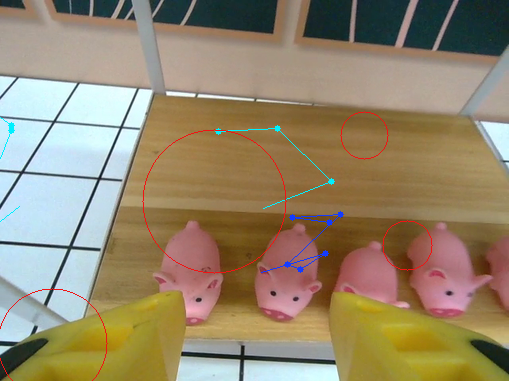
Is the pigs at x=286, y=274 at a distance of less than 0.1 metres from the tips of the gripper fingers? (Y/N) Y.
